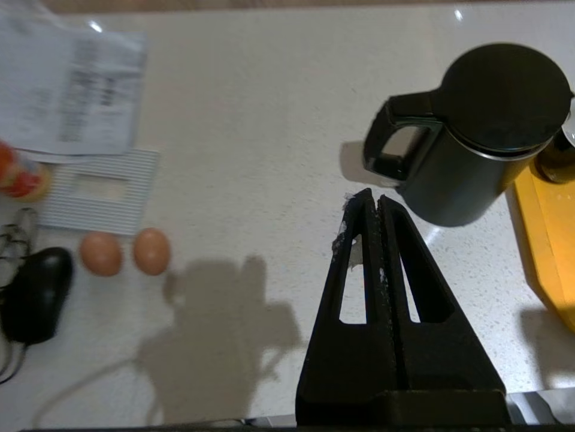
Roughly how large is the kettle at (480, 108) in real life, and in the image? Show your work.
True size ≈ 22.7 cm
Edge pixels: (400, 193), (536, 50)
Size in the image = √((536 − 400)² + (193 − 50)²) = 197 px
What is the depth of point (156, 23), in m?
0.647
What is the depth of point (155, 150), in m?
0.564
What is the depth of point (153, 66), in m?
0.618
